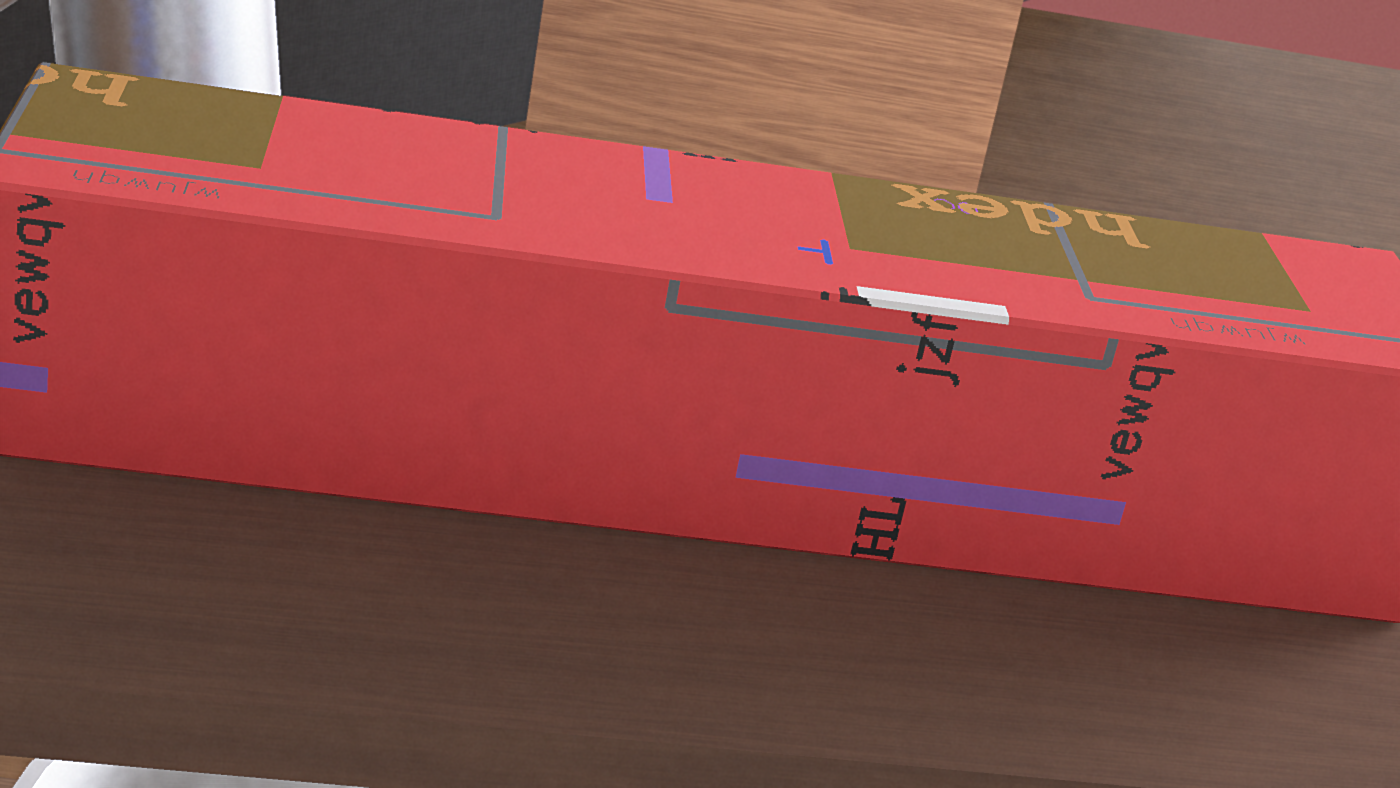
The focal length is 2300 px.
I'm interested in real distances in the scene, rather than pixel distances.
- If I drew a straight line from pixel (1250, 579) to pixel (187, 44), how long would it be? Tell me briefly.
- The straight-line distance between pixel (1250, 579) and pixel (187, 44) is 0.382 m.
- What is the distance between the camera and pixel (1250, 579)? Tell me briefly.
- Pixel (1250, 579) sits 0.332 m from the camera.
- hey which is further back, pixel (836, 425) or pixel (50, 33)
Use a full sentence.
- Of pixel (836, 425) and pixel (50, 33), the camera is farther from pixel (50, 33).
- Tell me: pixel (187, 44) or pixel (188, 751), which is nearer the camera? Use a full sentence.
- Comparing pixel (187, 44) with pixel (188, 751), the nearer to the camera is pixel (188, 751).
- How much distance lies between pixel (50, 33) and pixel (188, 751), point to point? Use a full sentence.
- A straight line from pixel (50, 33) to pixel (188, 751) would be 3.082 m long.
- Distance of pixel (447, 524) from camera < 0.2 m?
- no
- Please report the distance between the lens and pixel (1312, 533). Use a full sentence.
- The estimated depth of pixel (1312, 533) from the camera is 0.329 m.
